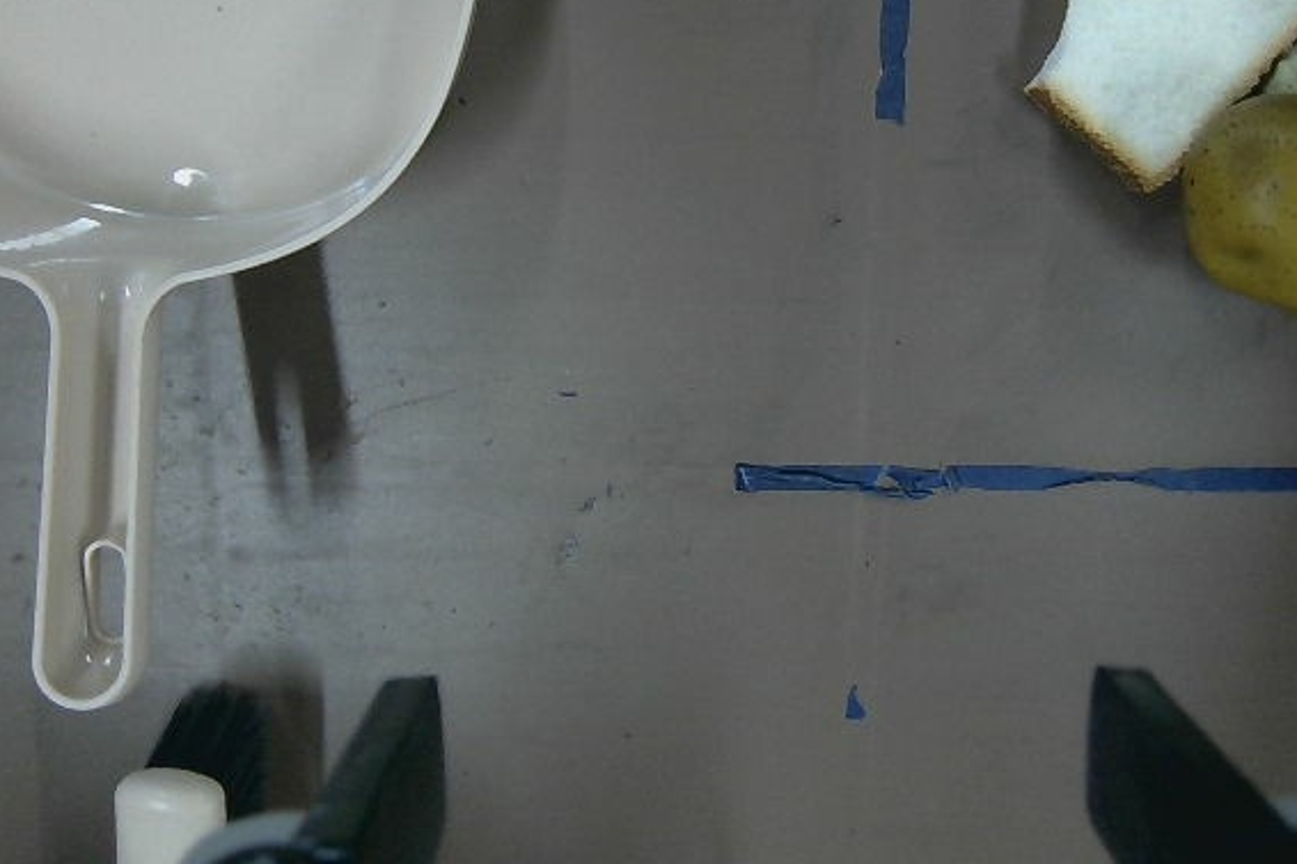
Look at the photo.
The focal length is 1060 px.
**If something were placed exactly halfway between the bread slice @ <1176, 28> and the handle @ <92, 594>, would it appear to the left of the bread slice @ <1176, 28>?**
yes

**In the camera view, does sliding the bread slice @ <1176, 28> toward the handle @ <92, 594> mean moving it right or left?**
left

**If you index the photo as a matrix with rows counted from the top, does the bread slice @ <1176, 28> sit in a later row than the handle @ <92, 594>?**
no

